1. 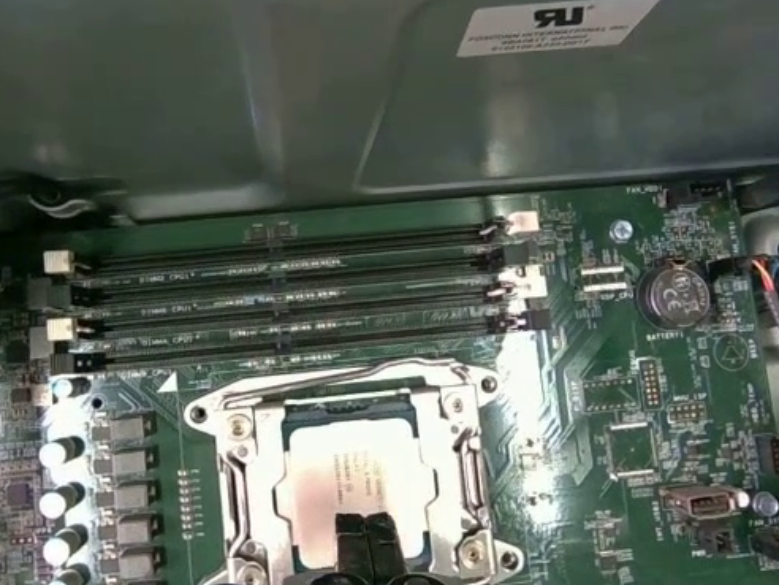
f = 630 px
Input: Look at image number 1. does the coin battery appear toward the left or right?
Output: right
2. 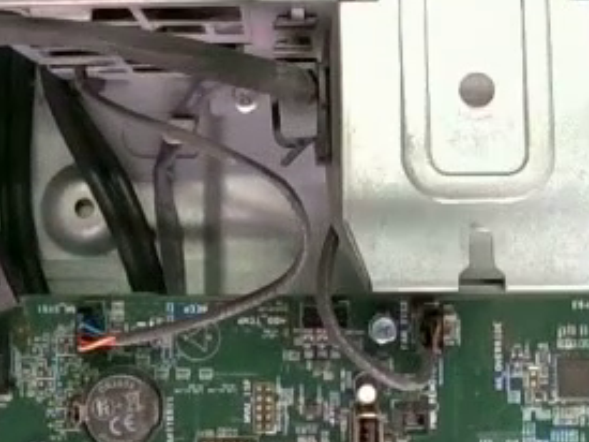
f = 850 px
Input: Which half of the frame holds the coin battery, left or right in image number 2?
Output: left
